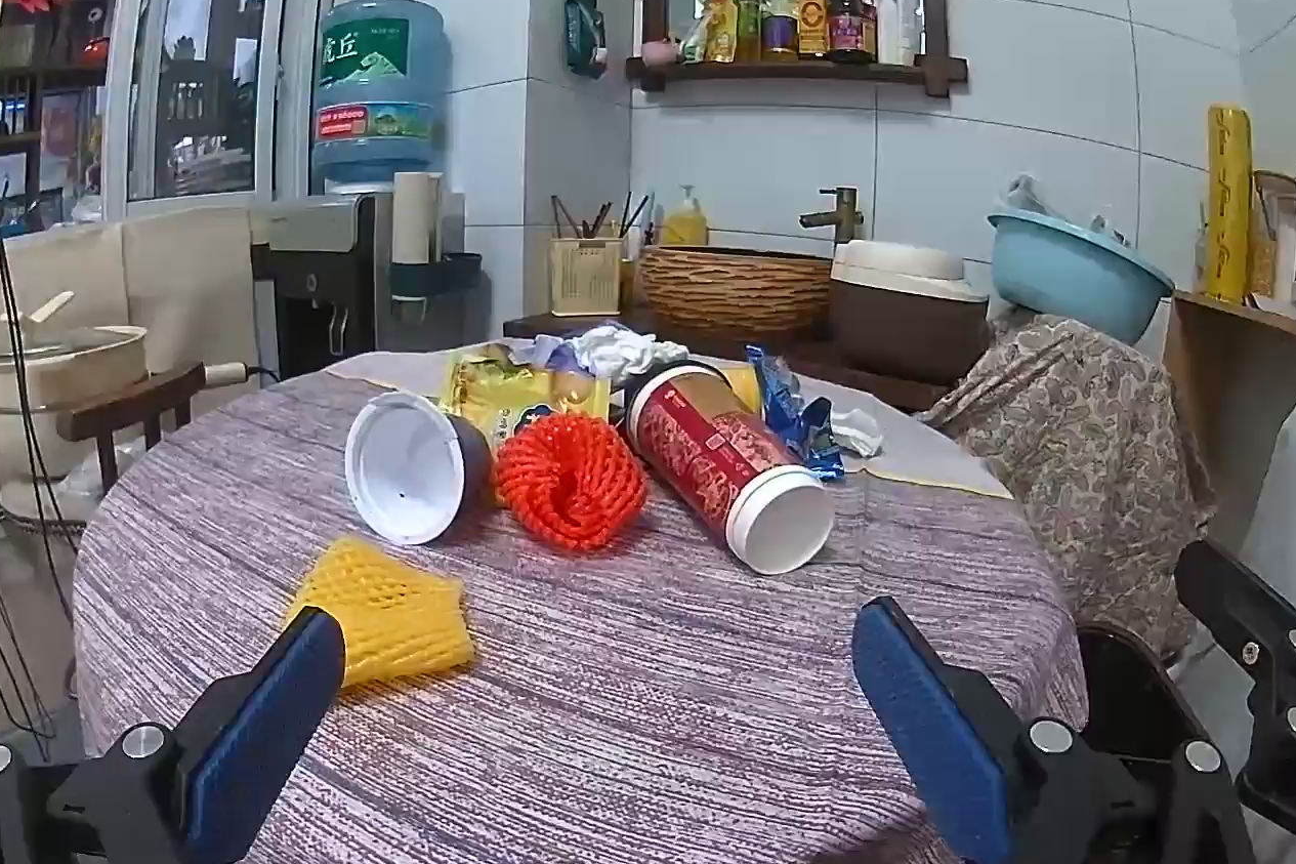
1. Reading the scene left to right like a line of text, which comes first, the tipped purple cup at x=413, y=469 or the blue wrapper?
the tipped purple cup
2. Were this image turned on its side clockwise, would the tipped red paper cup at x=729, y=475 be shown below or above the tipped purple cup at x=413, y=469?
below
